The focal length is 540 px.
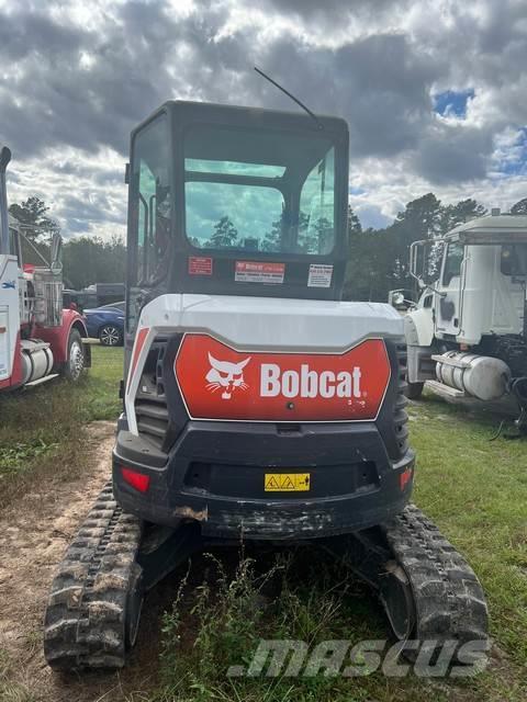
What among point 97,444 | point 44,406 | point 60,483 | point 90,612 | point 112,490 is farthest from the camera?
point 44,406

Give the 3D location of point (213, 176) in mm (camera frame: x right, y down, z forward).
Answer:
(-299, -1047, 3254)

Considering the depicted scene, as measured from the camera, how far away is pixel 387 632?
288cm

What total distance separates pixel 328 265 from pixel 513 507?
2910 millimetres

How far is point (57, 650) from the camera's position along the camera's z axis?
240cm

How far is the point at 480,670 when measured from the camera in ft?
8.59

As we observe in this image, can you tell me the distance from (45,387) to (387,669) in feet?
25.8

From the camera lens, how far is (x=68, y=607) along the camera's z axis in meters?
2.41

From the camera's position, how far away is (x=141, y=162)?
3.54m

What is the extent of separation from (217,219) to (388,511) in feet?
6.16

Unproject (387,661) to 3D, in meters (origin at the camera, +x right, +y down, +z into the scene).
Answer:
(0.60, 1.52, 2.65)

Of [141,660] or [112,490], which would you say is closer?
[141,660]

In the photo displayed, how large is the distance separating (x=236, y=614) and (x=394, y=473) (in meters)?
1.05

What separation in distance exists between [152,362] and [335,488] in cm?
111

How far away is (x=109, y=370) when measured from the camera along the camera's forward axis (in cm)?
1182

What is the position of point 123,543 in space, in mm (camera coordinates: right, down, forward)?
(-704, 970, 2738)

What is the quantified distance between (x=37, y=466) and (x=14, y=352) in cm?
233

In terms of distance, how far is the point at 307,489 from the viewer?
262 cm

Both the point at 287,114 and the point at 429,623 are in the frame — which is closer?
the point at 429,623

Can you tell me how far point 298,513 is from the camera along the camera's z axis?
2.58 metres

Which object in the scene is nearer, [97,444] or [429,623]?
[429,623]

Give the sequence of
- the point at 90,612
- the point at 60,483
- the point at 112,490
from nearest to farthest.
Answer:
the point at 90,612 < the point at 112,490 < the point at 60,483

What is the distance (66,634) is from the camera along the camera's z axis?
2379mm
